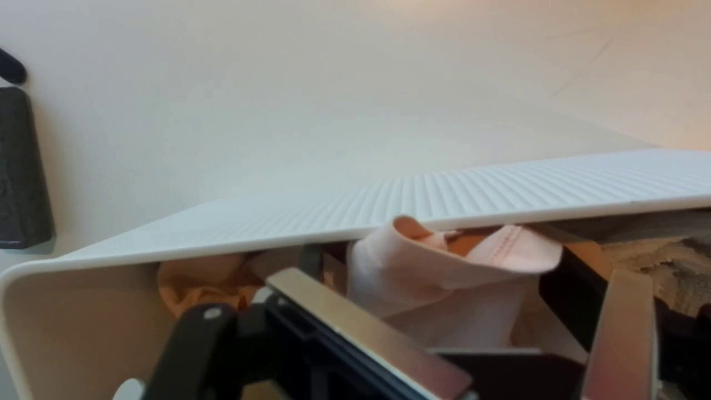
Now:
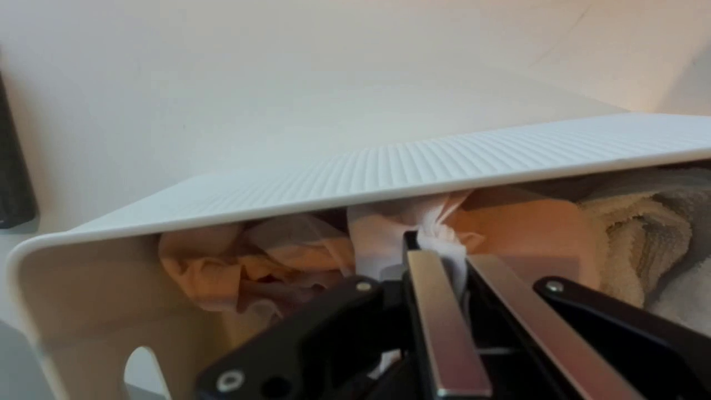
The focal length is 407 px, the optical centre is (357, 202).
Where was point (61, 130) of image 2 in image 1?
[80, 154]
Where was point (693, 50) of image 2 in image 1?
out of view
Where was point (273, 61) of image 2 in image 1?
[283, 90]
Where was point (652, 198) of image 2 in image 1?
[682, 243]
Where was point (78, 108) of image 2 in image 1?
[97, 134]
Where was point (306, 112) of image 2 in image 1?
[315, 141]
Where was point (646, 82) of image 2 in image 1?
[678, 116]
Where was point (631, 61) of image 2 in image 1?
[660, 93]
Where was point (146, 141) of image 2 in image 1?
[159, 167]
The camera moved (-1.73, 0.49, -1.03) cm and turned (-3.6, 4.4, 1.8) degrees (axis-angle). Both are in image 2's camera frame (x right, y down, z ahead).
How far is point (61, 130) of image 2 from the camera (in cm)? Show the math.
Match in image 1: (80, 154)
Lens distortion: small
Corrected for the turn = (80, 154) rotated by (3.6, -4.4, -1.8) degrees = (27, 134)
Disparity in x = 27 − 61 = -34 px
Pixels from centre = 27 − 357 = -330 px
Depth = (focal length × move right − pixels from centre × move ahead) ÷ disparity = (407 × (-1.73) − (-330) × (-1.03)) ÷ (-34) = (-704.11 − 339.9) ÷ (-34) = -1044.01 ÷ (-34) = 30.7 cm
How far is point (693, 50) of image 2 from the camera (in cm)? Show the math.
Match in image 1: out of view, so can't triangulate
Depth ≈ 28.0 cm
